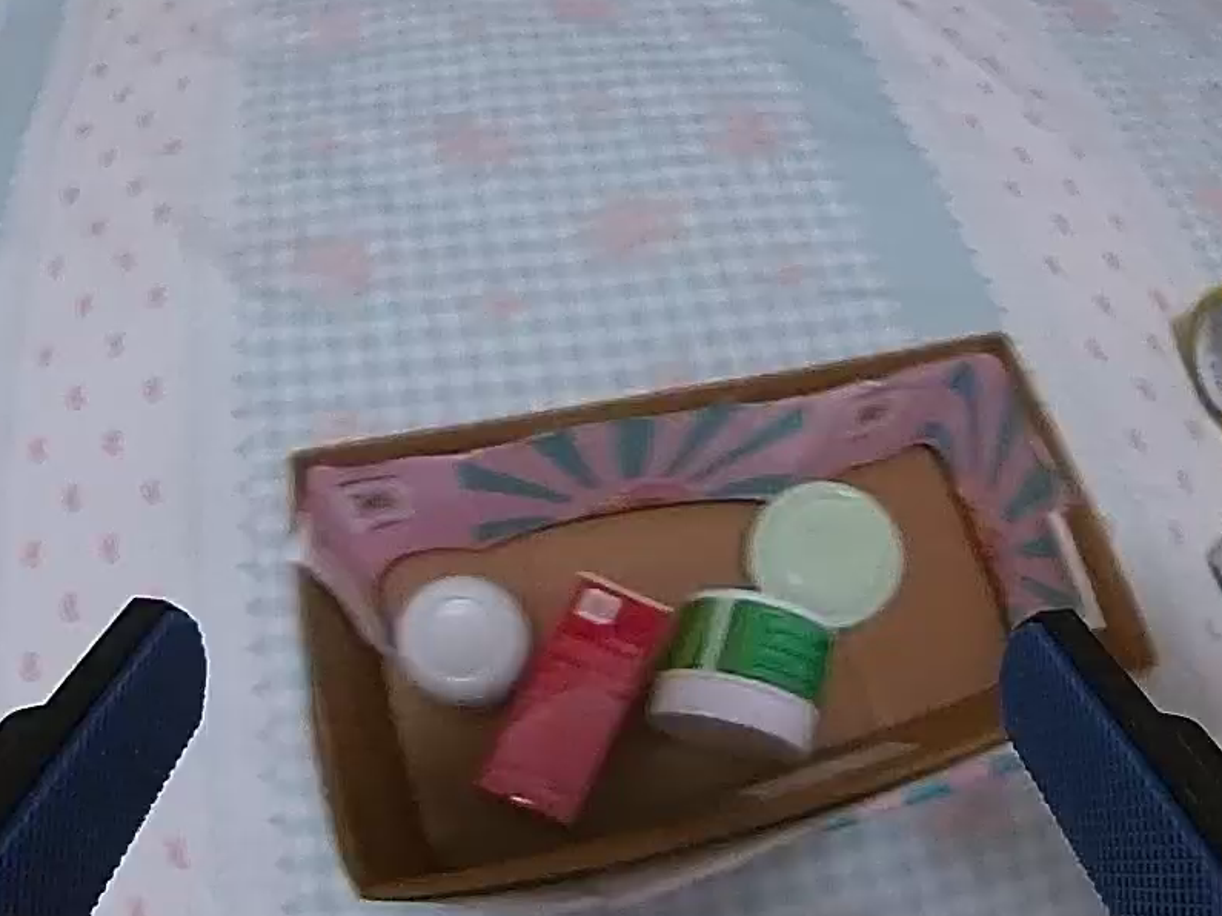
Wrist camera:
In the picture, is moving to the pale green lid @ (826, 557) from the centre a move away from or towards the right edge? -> towards
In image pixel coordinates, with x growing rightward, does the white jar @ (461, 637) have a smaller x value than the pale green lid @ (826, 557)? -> yes
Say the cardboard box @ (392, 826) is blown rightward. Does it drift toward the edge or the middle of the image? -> the middle
